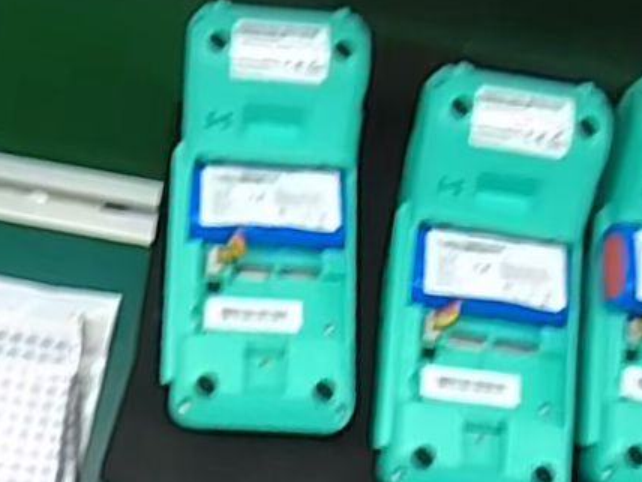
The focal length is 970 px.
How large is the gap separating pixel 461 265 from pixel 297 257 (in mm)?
69

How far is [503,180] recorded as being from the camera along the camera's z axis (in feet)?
1.33

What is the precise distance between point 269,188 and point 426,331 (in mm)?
89

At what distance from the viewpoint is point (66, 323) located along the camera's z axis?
21.09 inches

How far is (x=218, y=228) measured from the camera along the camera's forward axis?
40.1cm

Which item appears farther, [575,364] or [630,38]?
[630,38]

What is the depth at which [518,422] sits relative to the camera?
387mm

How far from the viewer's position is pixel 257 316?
0.41m

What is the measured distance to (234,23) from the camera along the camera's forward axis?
39.7 centimetres

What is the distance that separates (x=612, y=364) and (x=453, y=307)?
68 mm

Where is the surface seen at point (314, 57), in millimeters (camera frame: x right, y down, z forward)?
(-3, -76, 400)

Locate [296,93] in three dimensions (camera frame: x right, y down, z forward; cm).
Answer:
(-1.0, -6.1, 40.5)

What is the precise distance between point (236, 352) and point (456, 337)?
0.10m

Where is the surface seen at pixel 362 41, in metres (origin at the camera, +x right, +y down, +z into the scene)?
(0.017, -0.083, 0.405)

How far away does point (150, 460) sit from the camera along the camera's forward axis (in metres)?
0.38

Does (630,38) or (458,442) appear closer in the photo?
(458,442)

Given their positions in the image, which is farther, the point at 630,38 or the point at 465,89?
the point at 630,38

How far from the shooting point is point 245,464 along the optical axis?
0.39 metres

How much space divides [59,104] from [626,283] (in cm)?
111.3

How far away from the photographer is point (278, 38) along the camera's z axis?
400 millimetres

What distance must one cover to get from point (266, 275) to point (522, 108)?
0.418ft
